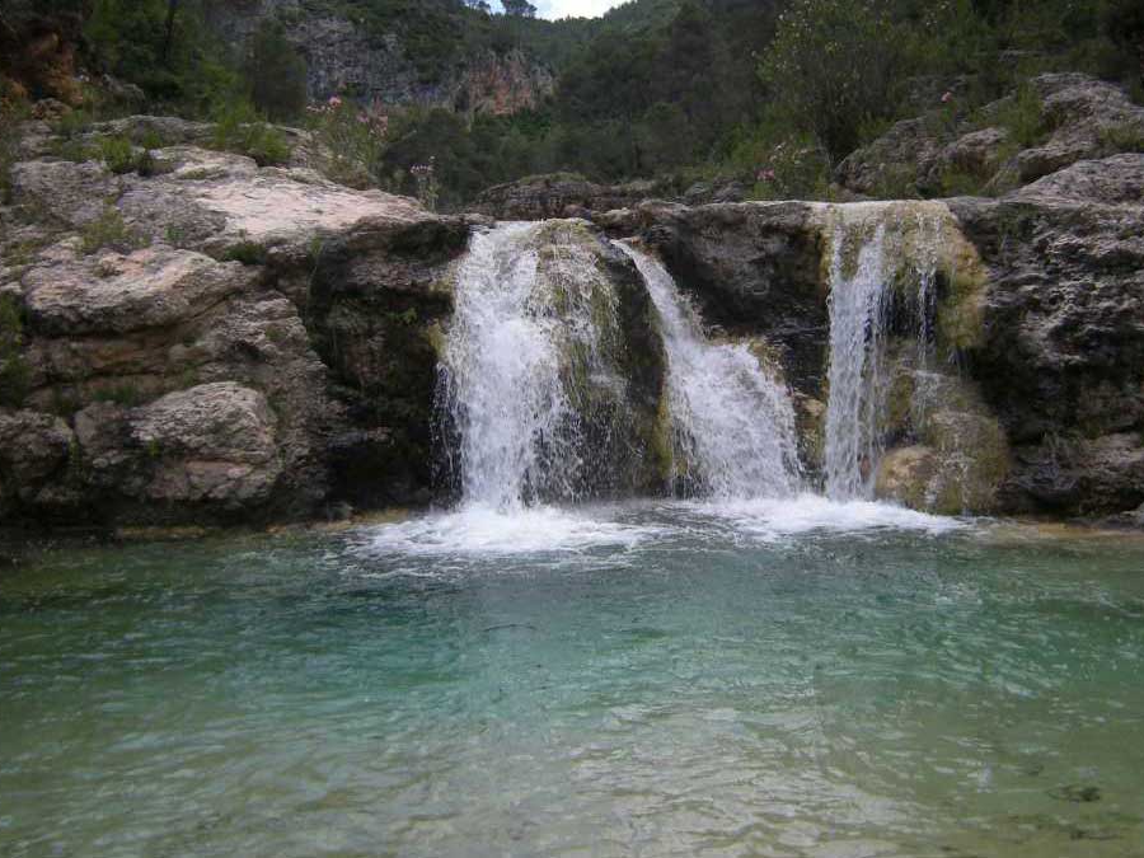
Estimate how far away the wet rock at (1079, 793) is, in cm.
407.8
